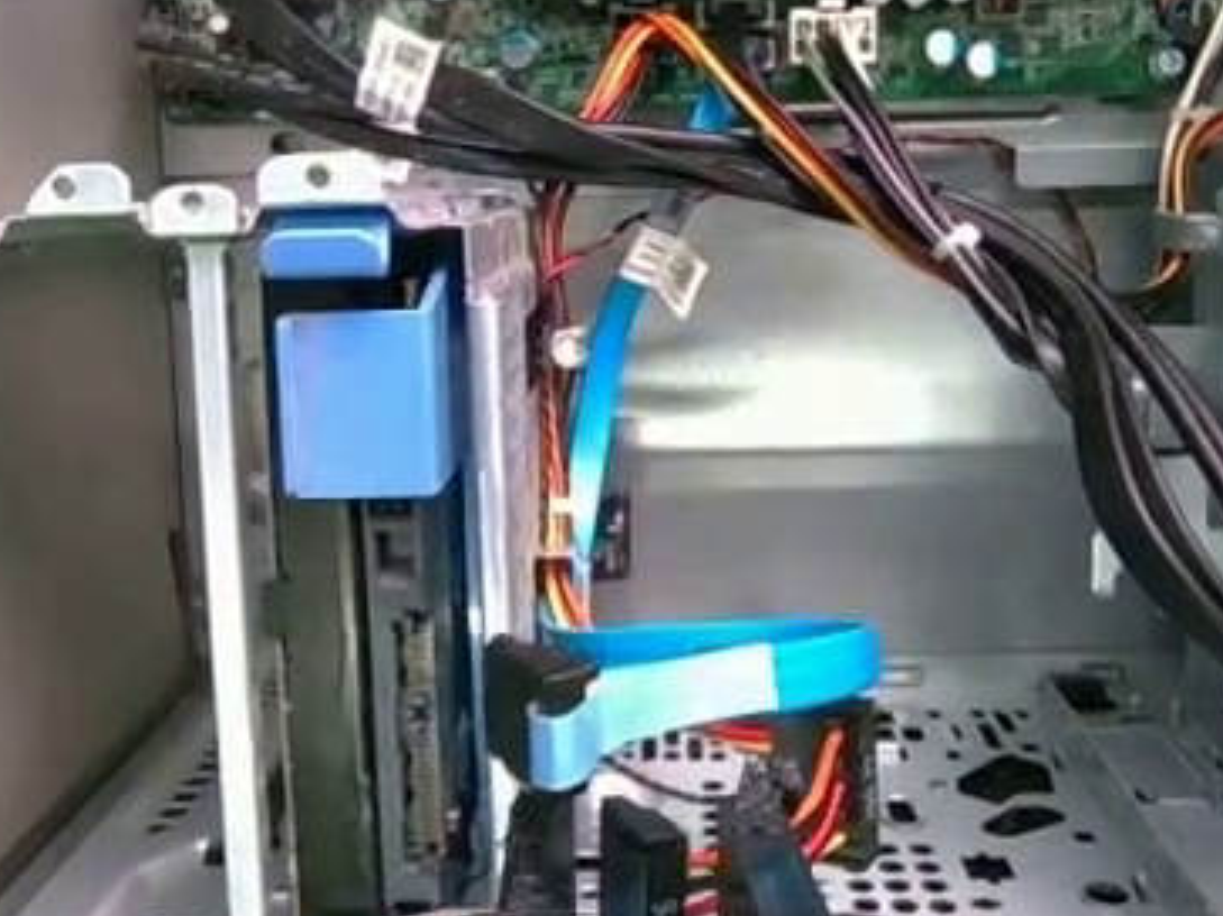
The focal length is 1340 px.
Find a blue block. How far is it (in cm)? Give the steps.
Pixel: (362, 375)
Edges: (361, 312), (370, 497)
Apparent span = sqrt((370 - 361)^2 + (497 - 312)^2) = 185 px
Actual span: about 2.6 cm
Distance from the camera = focal length * actual span / apparent span = 1340 * 2.6 / 185 = 18.8 cm
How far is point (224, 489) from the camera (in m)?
0.190
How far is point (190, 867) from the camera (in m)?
0.232
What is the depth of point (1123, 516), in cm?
21.8
